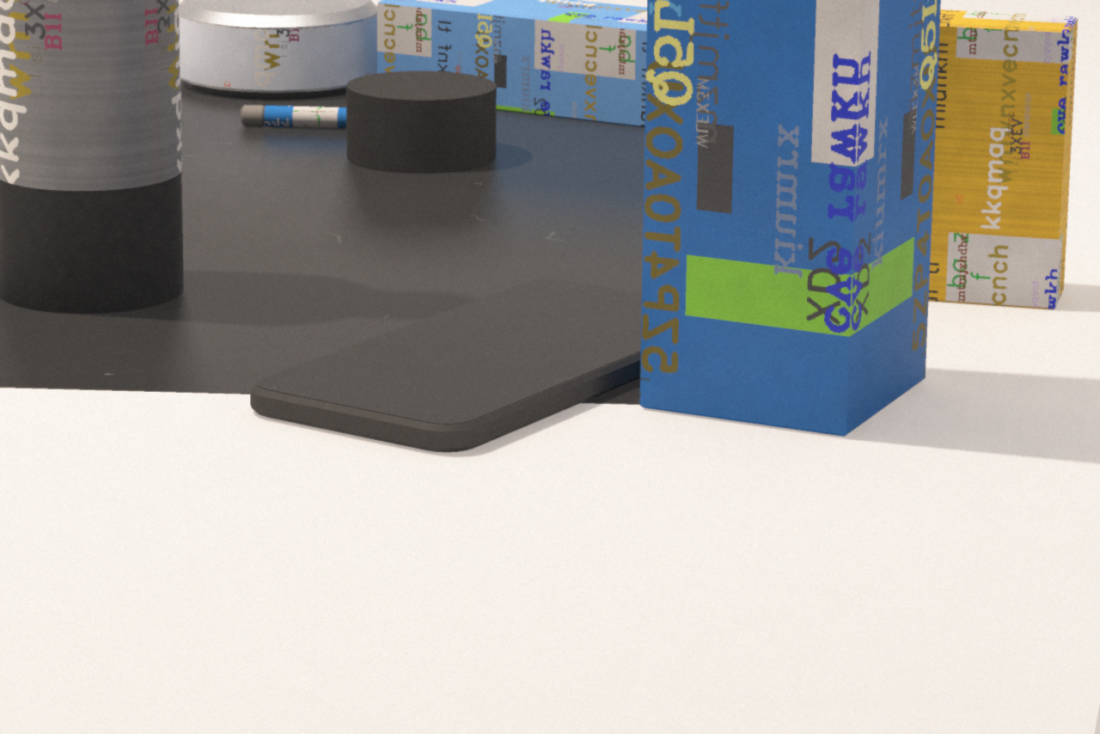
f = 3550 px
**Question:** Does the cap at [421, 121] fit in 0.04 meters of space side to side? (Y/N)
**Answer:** N

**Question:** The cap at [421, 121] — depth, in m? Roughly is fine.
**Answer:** 1.3

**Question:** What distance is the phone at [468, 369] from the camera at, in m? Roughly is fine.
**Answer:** 1.0

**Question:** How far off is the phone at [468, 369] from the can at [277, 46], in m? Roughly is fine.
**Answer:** 0.4

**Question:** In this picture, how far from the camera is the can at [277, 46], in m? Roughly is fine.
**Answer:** 1.4

